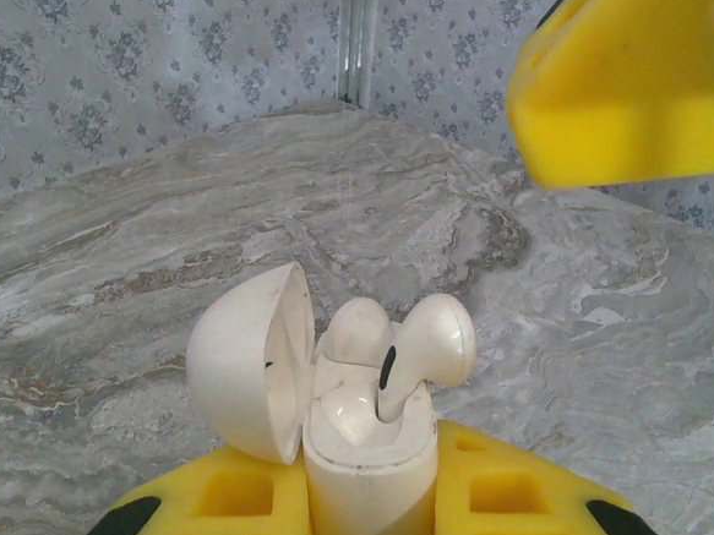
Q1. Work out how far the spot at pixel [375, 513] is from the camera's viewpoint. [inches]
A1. 2.6 inches

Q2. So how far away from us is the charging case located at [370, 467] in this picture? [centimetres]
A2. 6.4 centimetres

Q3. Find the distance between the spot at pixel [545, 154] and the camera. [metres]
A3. 0.068 metres

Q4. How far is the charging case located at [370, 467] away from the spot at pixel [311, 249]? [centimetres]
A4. 37.0 centimetres

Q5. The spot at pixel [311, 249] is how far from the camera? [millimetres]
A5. 429 millimetres

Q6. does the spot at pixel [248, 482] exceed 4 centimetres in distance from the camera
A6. yep

